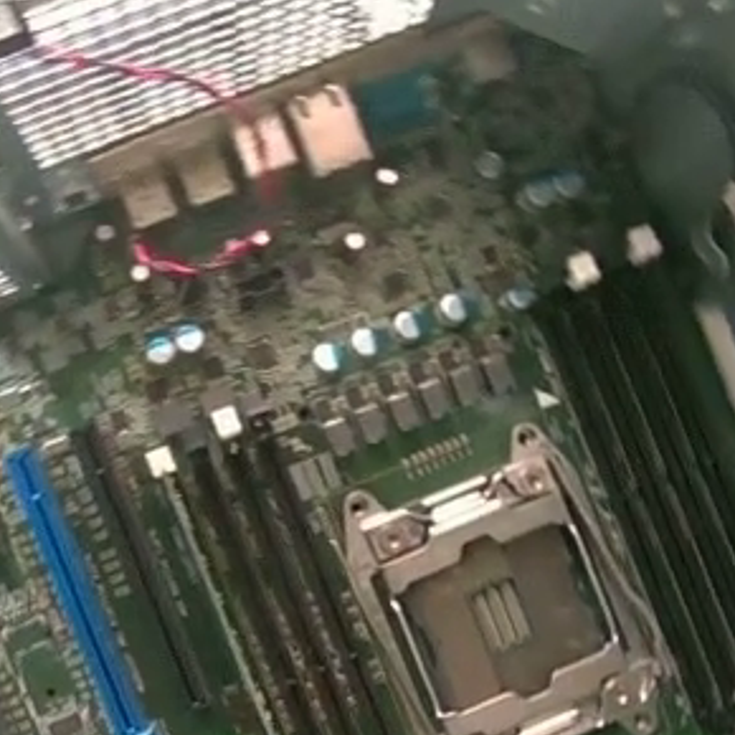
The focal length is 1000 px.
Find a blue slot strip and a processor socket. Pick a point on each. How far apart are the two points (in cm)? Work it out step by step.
Blue slot strip: pixel (26, 470), depth ≈ 29.8 cm
Processor socket: pixel (515, 622), depth ≈ 30.8 cm
Gap across the image ≈ 15.6 cm
Depth gap = 30.8 − 29.8 = 1.0 cm
Straight-line distance = √(gap across the image² + depth gap²) = √(15.6² + 1.0²) = 15.6 cm
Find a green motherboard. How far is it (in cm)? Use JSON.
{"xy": [155, 498], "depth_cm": 30.6}
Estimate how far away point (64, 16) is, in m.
0.197
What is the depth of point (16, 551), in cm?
30.5
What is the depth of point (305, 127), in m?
0.280
